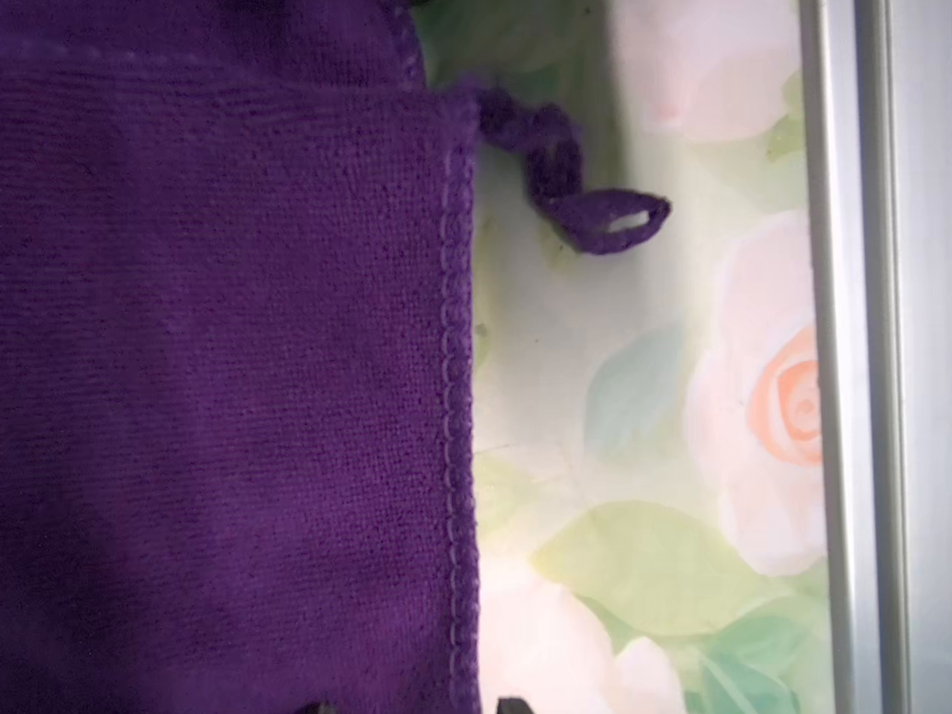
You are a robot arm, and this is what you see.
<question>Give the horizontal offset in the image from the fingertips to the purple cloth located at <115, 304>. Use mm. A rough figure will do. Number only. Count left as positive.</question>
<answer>48</answer>
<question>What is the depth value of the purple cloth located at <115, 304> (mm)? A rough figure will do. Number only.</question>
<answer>73</answer>
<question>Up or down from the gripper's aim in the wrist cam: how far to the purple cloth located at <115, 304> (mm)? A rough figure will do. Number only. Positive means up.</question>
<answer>71</answer>
